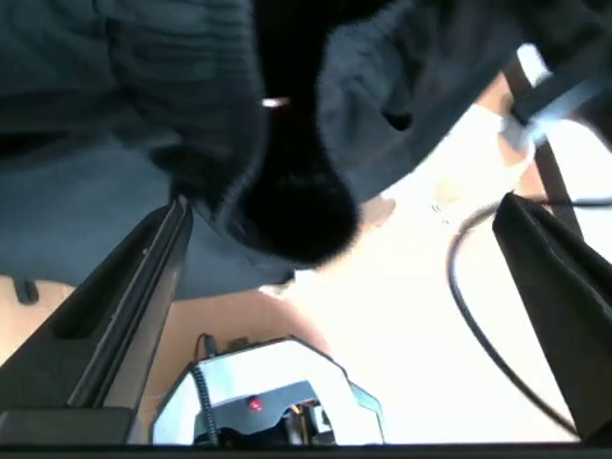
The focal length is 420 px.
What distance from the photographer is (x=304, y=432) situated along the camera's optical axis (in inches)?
39.29

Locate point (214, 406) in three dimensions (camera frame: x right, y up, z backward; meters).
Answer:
(-0.213, -0.414, -0.978)

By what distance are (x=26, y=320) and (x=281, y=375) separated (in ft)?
2.260

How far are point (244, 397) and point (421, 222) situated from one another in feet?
2.260

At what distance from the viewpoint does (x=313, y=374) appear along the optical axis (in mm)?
994

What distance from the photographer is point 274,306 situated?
126.2cm

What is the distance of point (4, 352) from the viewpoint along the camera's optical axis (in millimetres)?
1072

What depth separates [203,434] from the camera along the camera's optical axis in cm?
95.9

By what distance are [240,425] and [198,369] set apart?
0.166 meters

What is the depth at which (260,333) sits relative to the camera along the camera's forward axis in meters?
1.243

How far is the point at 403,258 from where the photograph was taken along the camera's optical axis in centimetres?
130.5

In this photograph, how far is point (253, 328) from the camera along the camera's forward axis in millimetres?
1243

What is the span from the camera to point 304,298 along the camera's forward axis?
4.196 feet

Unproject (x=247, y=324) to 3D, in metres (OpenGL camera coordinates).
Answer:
(-0.172, -0.281, -1.243)

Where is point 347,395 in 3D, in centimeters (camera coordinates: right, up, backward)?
(10.2, -40.6, -101.6)
